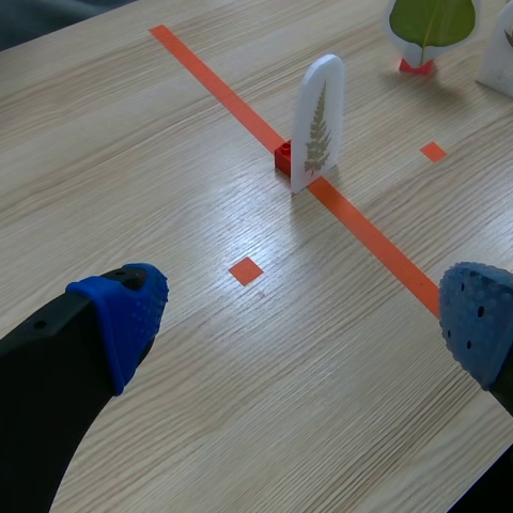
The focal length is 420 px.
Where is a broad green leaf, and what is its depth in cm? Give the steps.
Location: (426, 24)
Edges: (389, 24), (475, 24)
Size in the image = 475 - 389 = 86 px
Real size: about 8.0 cm
Depth = focal length * real size / size in the image = 420 * 8.0 / 86 = 39.1 cm
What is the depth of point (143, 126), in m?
0.405
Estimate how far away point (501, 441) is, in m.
0.276
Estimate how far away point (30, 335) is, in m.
0.078
